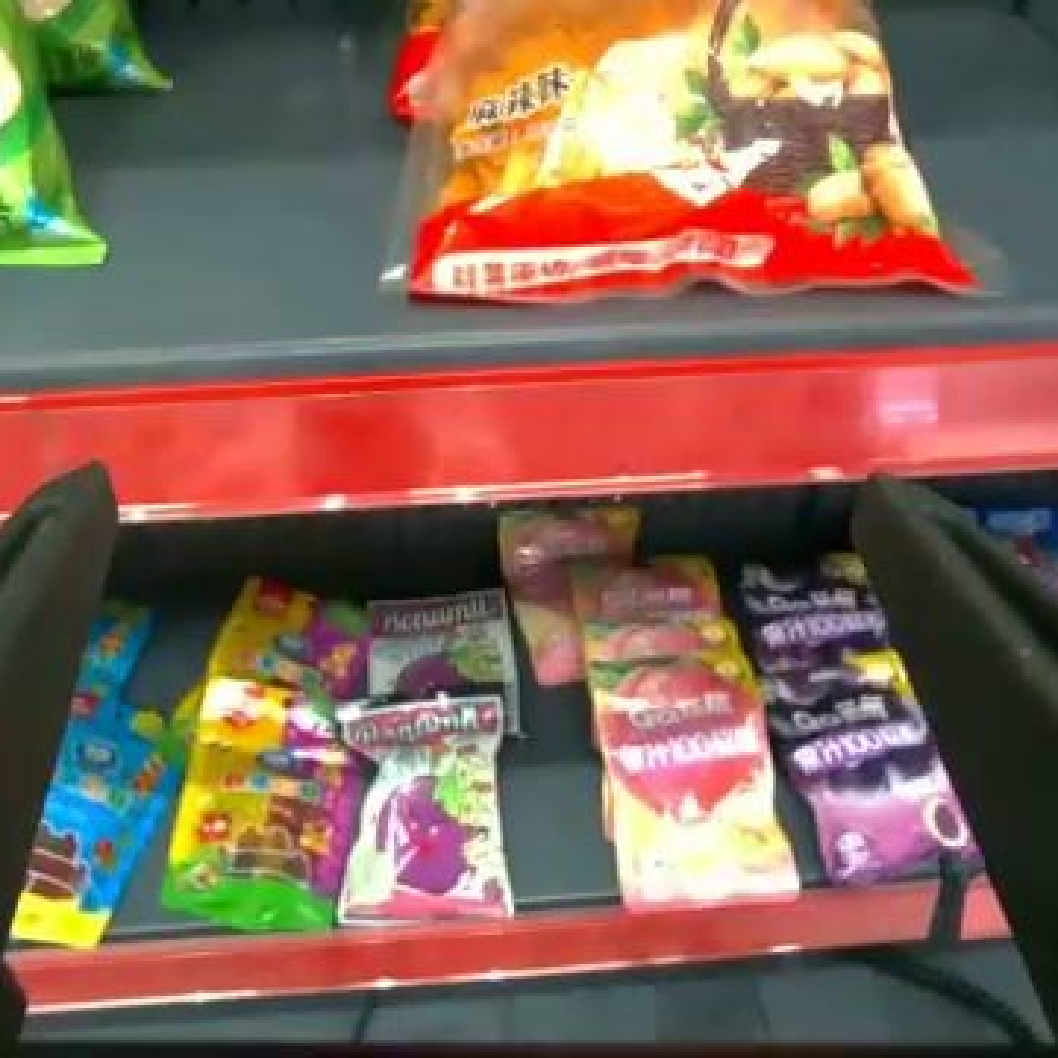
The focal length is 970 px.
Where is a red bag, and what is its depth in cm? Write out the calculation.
Pixel: (674, 148)
Opposite edges: (409, 151), (909, 151)
Size in pixels = 909 - 409 = 500 px
Physical size ≈ 15.6 cm
Depth = focal length × physical size / size in pixels = 970 × 15.6 / 500 = 30.3 cm
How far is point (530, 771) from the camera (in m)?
0.652
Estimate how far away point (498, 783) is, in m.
0.646
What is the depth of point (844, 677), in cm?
68.6
